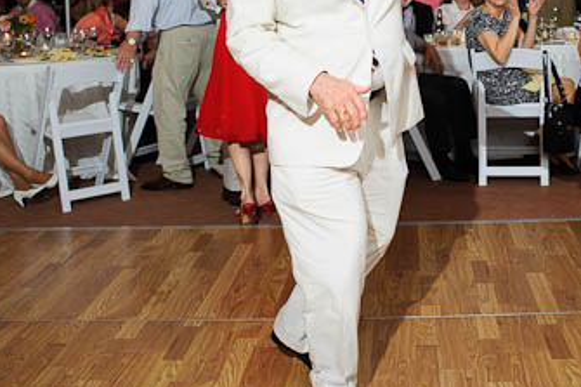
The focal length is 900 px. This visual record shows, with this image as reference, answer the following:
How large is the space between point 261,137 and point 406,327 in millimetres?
1556

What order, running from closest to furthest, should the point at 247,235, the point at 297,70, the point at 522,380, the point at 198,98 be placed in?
1. the point at 297,70
2. the point at 522,380
3. the point at 247,235
4. the point at 198,98

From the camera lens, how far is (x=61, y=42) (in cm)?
599

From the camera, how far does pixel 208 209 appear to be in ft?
16.8

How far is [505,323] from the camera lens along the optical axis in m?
3.21

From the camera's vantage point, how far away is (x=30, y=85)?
550cm

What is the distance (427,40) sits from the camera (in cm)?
578

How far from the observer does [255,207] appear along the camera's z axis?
478 centimetres

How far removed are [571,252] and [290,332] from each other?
5.30ft

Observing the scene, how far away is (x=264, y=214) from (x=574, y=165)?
2.11 metres

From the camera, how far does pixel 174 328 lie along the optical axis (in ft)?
11.1

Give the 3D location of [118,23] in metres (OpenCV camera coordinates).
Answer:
(-1.38, -1.38, 7.33)

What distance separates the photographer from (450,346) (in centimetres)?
305

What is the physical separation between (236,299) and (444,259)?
0.96 metres

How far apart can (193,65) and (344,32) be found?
10.8ft

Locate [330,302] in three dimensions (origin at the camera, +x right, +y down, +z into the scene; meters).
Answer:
(0.11, 0.28, 2.39)

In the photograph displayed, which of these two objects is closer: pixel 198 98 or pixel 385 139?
pixel 385 139

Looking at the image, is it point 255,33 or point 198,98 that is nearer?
point 255,33

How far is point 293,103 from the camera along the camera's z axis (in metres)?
2.25

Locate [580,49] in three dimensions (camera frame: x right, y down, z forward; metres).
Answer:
(1.75, -0.86, 5.23)

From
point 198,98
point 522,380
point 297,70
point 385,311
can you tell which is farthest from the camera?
point 198,98

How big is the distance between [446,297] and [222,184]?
243 cm

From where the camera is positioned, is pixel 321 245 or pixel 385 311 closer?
pixel 321 245
